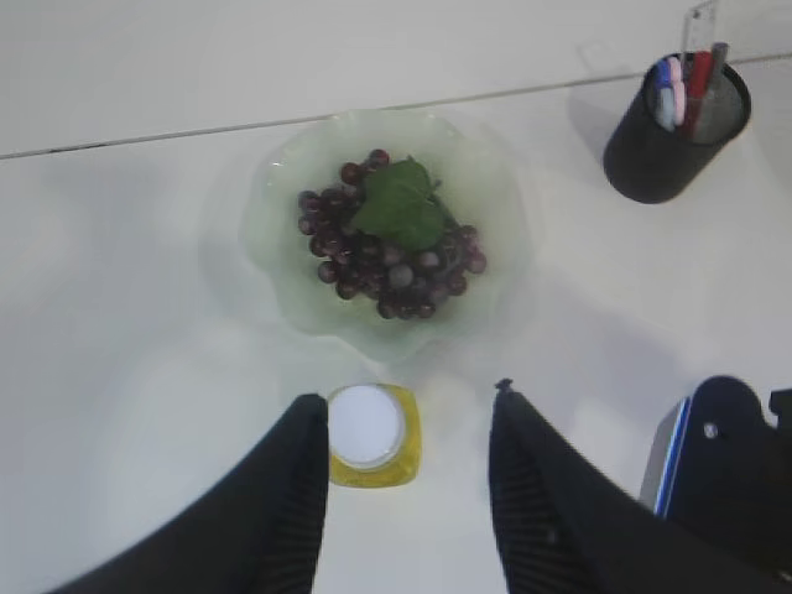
Is the yellow bottle at (375, 421) found on the right side of the jaws from the camera's view?
No.
What depth would a depth sensor at the camera report for the yellow bottle at (375, 421)?
0.297 m.
